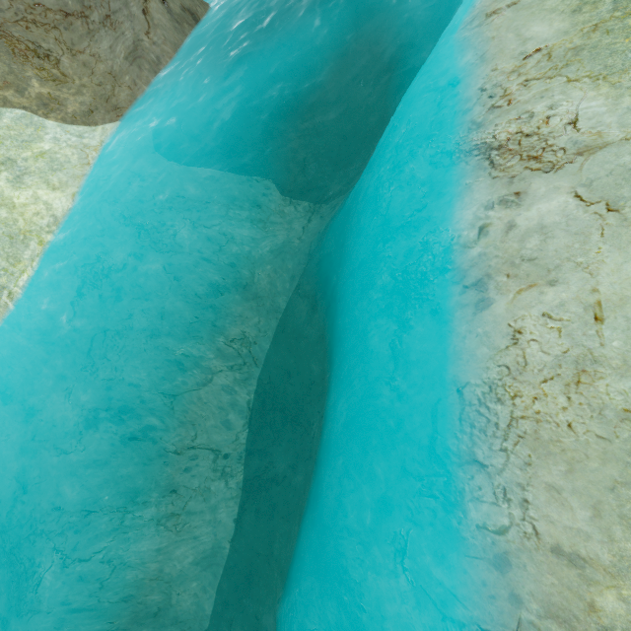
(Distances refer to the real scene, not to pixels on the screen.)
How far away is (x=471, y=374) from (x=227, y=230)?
1039 centimetres

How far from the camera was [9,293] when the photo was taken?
10234 millimetres

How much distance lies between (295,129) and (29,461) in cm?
1617

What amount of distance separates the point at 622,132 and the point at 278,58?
14.8 m

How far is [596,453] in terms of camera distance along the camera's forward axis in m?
3.07

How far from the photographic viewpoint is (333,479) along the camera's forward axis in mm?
5797

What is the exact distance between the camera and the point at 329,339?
948 centimetres

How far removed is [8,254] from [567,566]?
50.3 feet

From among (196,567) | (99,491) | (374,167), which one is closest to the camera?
(374,167)

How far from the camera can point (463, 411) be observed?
4.00 meters

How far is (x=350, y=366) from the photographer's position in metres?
6.33

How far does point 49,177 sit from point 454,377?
14.6m

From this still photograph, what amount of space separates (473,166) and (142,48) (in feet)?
45.1

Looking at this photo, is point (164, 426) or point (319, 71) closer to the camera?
point (164, 426)

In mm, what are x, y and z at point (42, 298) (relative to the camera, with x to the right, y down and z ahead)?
(-9005, -570, 10422)

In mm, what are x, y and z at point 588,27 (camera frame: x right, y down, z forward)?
(4162, -4402, 4816)

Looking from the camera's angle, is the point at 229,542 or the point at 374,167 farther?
the point at 229,542

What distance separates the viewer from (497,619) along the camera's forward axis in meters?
3.18

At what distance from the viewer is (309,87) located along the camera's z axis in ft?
48.7

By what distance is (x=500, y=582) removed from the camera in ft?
10.7

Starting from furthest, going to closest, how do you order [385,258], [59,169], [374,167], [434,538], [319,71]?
[319,71] → [59,169] → [374,167] → [385,258] → [434,538]

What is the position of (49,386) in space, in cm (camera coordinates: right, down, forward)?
(-857, 230, 1017)
